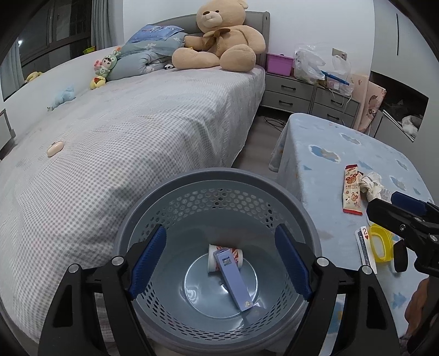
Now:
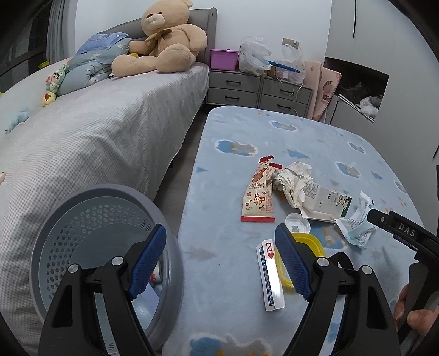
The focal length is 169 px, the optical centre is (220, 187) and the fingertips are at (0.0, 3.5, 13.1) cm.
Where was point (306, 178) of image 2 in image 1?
[379, 185]
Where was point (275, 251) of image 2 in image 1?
[369, 234]
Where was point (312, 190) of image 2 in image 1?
[386, 194]
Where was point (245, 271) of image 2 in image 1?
[351, 249]
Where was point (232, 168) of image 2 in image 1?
[327, 170]
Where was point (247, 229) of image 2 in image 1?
[348, 218]
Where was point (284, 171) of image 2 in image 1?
[365, 178]
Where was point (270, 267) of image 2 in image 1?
[367, 246]
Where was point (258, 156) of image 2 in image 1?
[342, 163]
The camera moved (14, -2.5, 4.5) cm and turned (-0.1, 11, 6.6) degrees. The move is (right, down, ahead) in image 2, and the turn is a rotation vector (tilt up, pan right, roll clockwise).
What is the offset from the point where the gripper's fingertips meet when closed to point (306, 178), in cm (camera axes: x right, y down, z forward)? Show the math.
In image 1: (379, 185)
Lens distortion: too large to triangulate
Depth by eye ≈ 24.5 cm
Right of the camera ≈ 13.7 cm
Down from the camera ≈ -1.3 cm
Offset = (right, down, depth) - fingertips = (13.7, -1.3, 24.5) - (0.0, 3.5, 13.1) = (13.7, -4.8, 11.4) cm
Between the fingers? no
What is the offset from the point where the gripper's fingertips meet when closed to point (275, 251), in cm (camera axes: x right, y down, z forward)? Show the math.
In image 1: (369, 234)
Lens distortion: too large to triangulate
Depth by eye ≈ 17.9 cm
Right of the camera ≈ 6.4 cm
Down from the camera ≈ 7.5 cm
Offset = (right, down, depth) - fingertips = (6.4, 7.5, 17.9) - (0.0, 3.5, 13.1) = (6.4, 4.0, 4.8) cm
Between the fingers? no
